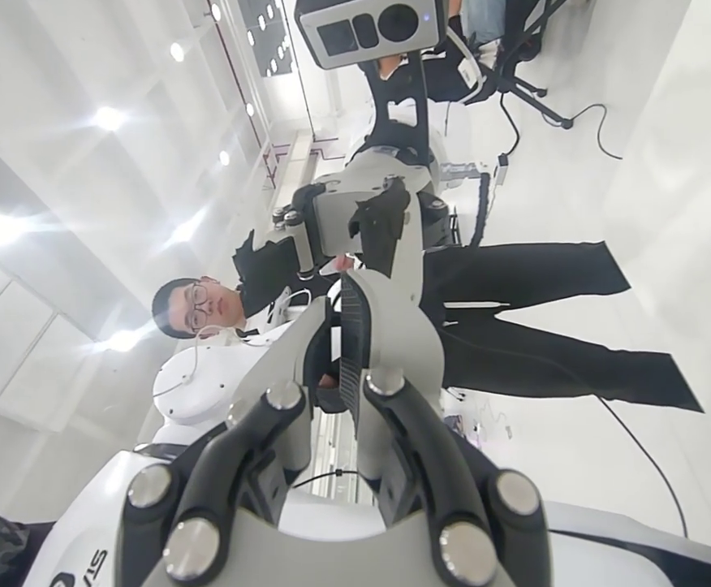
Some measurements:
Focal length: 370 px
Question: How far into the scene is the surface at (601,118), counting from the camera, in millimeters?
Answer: Roughly 1812 mm from the viewpoint.

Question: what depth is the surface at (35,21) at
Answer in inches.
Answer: Approximately 127.4 in.

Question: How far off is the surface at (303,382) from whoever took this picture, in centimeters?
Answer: Maybe 9.3 cm.

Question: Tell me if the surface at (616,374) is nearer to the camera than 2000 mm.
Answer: Yes.

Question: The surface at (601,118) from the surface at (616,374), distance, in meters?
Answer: They're about 1.485 m apart.

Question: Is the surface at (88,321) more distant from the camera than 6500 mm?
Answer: No.

